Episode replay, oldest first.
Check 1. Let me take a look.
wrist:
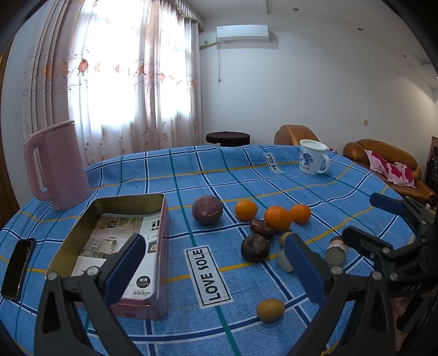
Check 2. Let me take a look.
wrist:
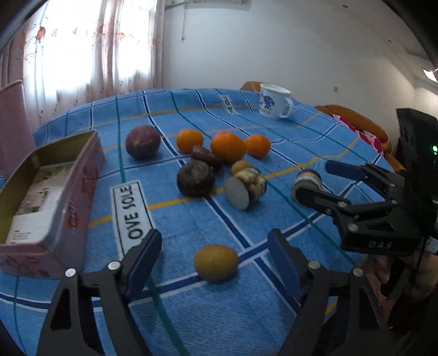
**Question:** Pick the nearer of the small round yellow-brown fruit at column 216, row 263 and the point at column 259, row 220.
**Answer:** the small round yellow-brown fruit at column 216, row 263

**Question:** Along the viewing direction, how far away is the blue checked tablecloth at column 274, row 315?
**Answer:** 8.1 cm

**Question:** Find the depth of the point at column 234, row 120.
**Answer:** 37.7 cm

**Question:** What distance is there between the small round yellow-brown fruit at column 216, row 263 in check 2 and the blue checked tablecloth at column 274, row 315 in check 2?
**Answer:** 5.6 cm

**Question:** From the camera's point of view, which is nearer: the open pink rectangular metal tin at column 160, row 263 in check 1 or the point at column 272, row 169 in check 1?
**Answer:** the open pink rectangular metal tin at column 160, row 263 in check 1

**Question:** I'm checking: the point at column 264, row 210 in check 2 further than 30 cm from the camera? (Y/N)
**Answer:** N

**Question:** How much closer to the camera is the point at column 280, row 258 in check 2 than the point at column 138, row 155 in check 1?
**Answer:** 38.4 cm

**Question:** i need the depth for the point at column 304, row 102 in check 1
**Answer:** 206.7 cm

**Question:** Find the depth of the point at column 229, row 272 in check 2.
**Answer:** 9.5 cm

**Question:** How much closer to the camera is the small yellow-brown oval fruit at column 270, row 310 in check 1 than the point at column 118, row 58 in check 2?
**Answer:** 92.5 cm

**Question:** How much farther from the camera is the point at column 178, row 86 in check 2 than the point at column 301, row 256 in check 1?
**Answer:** 211.6 cm

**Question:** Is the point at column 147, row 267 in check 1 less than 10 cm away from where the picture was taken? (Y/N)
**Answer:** N

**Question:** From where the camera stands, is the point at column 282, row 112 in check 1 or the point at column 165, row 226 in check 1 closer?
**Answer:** the point at column 165, row 226 in check 1

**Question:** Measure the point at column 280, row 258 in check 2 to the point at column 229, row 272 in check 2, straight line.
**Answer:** 3.2 cm

